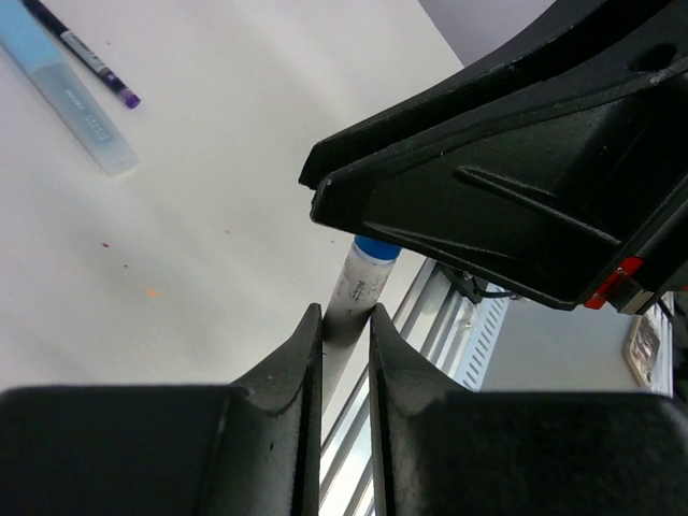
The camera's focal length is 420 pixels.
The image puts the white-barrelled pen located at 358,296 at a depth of 0.128m.
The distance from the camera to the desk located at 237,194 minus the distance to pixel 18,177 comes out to 0.088m.
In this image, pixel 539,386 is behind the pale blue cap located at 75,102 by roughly 0.250m.
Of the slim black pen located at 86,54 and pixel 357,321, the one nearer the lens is pixel 357,321.
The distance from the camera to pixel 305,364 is 0.091m.
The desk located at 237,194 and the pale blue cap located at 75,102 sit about 0.118m from each other.
